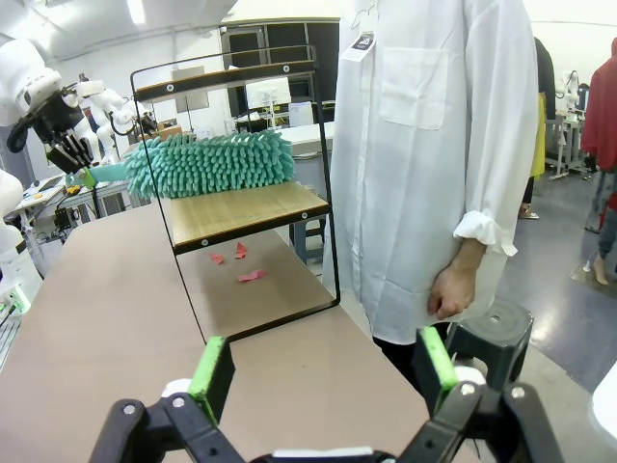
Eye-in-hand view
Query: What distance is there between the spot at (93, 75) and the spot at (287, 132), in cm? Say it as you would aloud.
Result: four hundred sixty-three centimetres
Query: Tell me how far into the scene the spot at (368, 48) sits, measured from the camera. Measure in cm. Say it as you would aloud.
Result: fifty-two centimetres
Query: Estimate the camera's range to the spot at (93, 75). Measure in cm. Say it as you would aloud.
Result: four hundred fifty-five centimetres
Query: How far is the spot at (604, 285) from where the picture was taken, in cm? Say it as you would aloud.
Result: one hundred fifty-four centimetres
